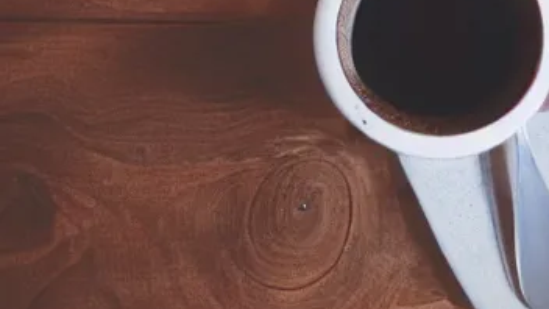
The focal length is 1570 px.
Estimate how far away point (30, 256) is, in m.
0.643
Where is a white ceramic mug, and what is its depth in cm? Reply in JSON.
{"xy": [382, 124], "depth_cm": 55.3}
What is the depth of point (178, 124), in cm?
64.5
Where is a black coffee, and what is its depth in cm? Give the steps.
Location: (446, 41)
Endpoints: (351, 56), (538, 25)
Apparent size = √((538 − 351)² + (56 − 25)²) = 190 px
Actual size ≈ 7.0 cm
Depth = focal length × actual size ÷ apparent size = 1570 × 7.0 ÷ 190 = 57.8 cm
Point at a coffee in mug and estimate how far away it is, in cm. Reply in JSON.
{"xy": [439, 33], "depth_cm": 58.6}
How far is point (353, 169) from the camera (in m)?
0.643
